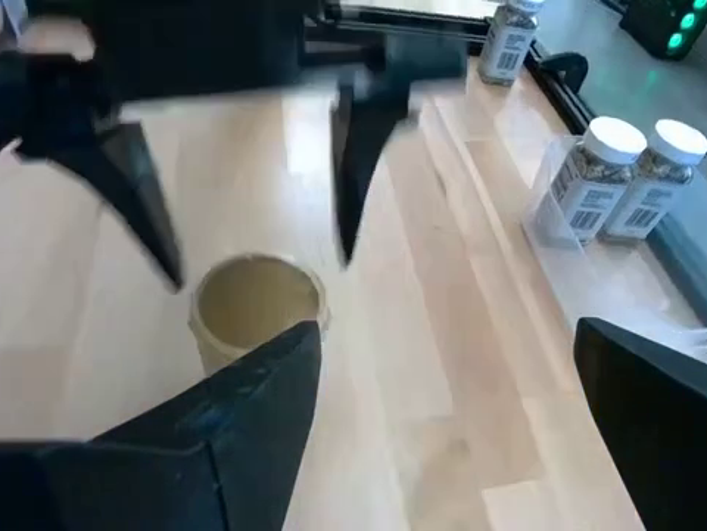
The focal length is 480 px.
What is the true 3D distance from the point at <600, 71> to the point at <681, 217>?
[a] 52 inches
[b] 106 inches
[c] 74 inches
[d] 37 inches
[b] 106 inches
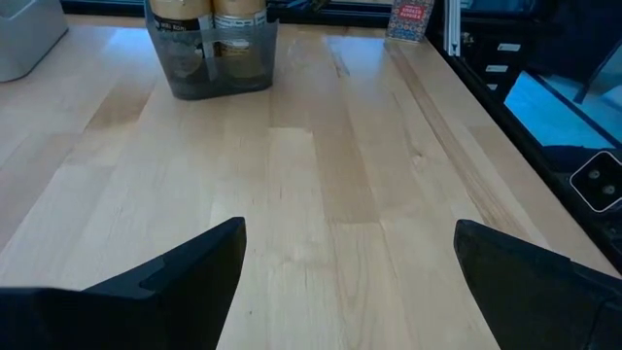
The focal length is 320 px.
What is the true 3D distance from the point at <169, 232> to the point at <389, 181>?
[a] 8 inches
[b] 2 inches
[c] 4 inches
[a] 8 inches
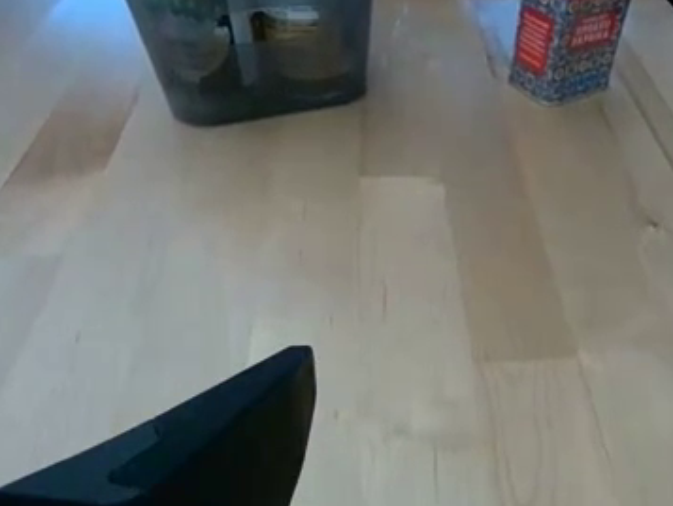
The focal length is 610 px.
What is the true 3D distance from the point at <63, 301> to the point at <213, 38>?
[a] 6 inches
[b] 3 inches
[a] 6 inches
